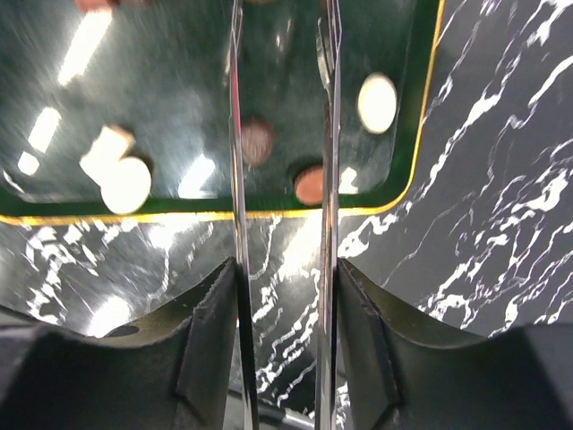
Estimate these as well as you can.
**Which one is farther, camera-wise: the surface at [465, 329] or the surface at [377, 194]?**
surface at [465, 329]

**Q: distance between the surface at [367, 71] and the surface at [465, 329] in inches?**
11.9

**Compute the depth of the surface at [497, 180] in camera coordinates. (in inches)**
12.6

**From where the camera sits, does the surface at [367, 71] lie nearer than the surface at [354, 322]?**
No

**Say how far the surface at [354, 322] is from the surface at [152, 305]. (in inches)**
10.1

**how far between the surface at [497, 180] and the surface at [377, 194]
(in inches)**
4.8

